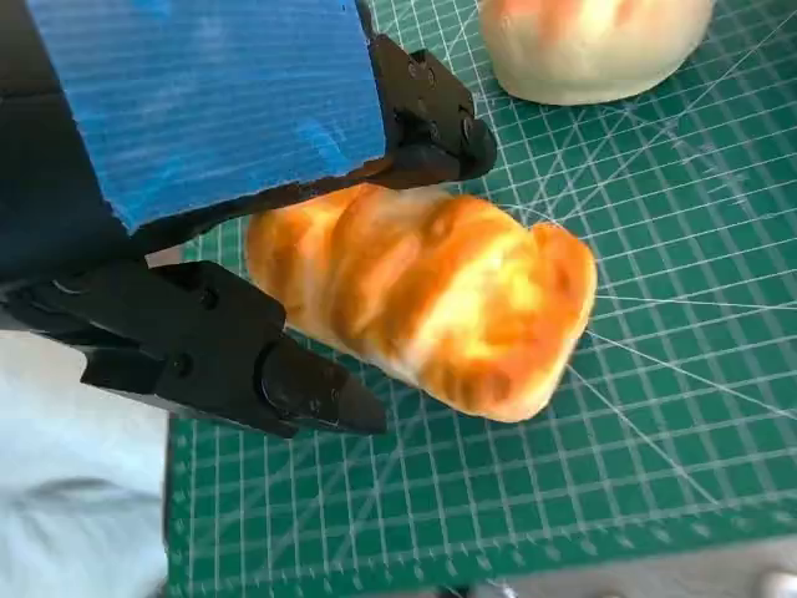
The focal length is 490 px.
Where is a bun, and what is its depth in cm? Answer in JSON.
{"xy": [585, 42], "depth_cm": 15.4}
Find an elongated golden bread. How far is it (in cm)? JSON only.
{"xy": [424, 300], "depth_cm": 11.6}
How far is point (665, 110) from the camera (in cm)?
17.4
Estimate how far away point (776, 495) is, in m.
0.122
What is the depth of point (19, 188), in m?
0.050
